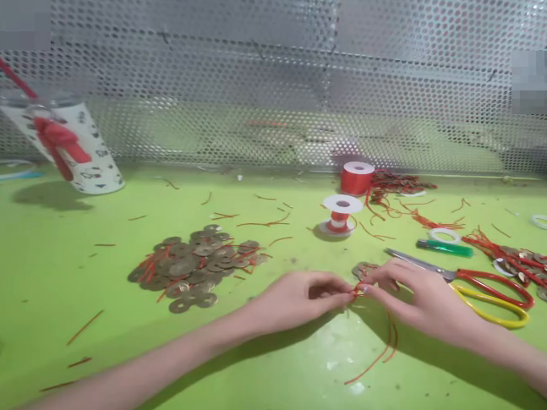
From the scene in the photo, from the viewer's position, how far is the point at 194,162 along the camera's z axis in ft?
2.153

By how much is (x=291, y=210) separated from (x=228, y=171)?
21.9cm

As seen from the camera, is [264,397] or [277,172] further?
[277,172]

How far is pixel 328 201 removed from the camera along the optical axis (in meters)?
0.399

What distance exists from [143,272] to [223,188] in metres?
0.255

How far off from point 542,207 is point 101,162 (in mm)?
855

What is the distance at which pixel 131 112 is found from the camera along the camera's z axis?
714mm

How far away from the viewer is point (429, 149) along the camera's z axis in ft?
2.490

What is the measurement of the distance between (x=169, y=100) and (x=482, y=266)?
74.2 centimetres

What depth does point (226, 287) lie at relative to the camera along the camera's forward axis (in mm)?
333

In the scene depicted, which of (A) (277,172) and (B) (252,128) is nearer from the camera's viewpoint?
(A) (277,172)

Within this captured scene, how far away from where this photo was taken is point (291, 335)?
26.5 cm

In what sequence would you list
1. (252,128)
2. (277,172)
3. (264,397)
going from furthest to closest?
(252,128) > (277,172) > (264,397)

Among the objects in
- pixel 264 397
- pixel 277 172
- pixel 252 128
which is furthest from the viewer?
pixel 252 128

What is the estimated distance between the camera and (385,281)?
0.268 metres

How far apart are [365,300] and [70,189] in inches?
21.25

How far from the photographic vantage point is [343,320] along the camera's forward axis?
0.892 ft

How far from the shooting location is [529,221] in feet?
1.409

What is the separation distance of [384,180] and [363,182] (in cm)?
8.4

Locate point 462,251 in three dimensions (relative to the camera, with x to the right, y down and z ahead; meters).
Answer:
(0.296, 0.095, 0.357)

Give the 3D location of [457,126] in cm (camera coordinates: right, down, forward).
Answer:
(59.9, -34.5, 80.1)

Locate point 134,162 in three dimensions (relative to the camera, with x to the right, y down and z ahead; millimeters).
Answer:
(-274, -112, 653)
